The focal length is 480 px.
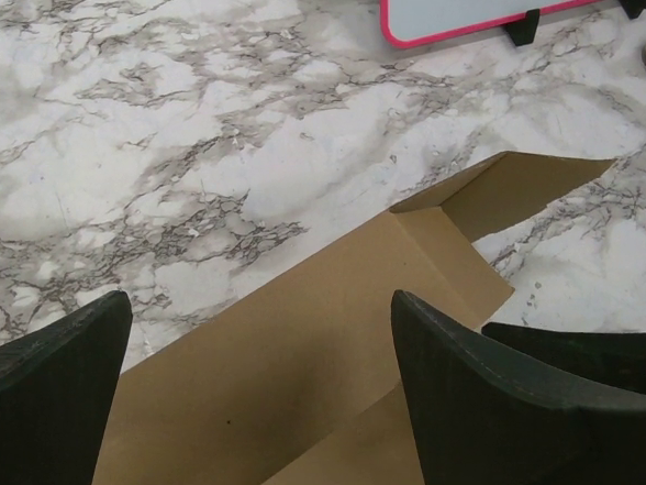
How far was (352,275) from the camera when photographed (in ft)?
0.64

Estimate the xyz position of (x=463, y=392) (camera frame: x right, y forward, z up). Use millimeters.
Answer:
(27, 96, -29)

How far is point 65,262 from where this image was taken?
342mm

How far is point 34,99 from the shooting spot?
0.37 m

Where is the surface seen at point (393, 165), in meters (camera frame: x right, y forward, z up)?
(0.061, 0.425, 0.068)

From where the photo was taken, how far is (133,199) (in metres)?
0.36

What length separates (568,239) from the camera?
1.464 ft

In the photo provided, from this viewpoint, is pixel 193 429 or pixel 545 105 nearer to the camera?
pixel 193 429

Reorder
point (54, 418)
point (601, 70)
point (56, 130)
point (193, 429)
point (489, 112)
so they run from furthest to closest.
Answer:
point (601, 70)
point (489, 112)
point (56, 130)
point (193, 429)
point (54, 418)

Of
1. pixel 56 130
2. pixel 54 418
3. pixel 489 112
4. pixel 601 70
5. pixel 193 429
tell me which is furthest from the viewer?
pixel 601 70

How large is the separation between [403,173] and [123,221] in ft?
0.78

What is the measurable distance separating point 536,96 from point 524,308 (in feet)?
0.69

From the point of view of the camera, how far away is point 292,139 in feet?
1.34

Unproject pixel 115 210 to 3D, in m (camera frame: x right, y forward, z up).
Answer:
(-0.162, 0.360, 0.025)

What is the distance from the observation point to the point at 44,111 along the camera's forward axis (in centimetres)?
36.6

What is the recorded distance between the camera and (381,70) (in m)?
0.45

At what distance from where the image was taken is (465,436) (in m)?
0.09

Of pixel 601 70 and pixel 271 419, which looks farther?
pixel 601 70

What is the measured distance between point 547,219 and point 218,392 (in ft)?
1.22

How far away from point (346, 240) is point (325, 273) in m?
0.02

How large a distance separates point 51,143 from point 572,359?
0.39 meters

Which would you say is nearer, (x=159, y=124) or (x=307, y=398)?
(x=307, y=398)

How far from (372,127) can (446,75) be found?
3.80 inches
